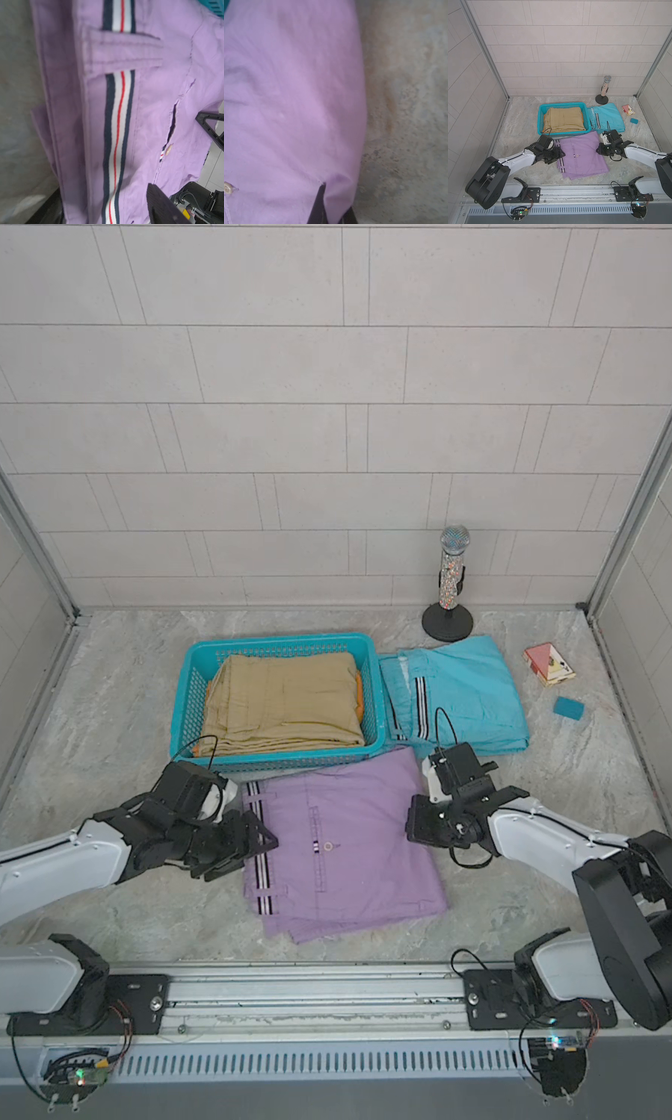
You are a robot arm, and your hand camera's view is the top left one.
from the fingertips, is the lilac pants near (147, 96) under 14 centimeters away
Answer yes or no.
Yes.
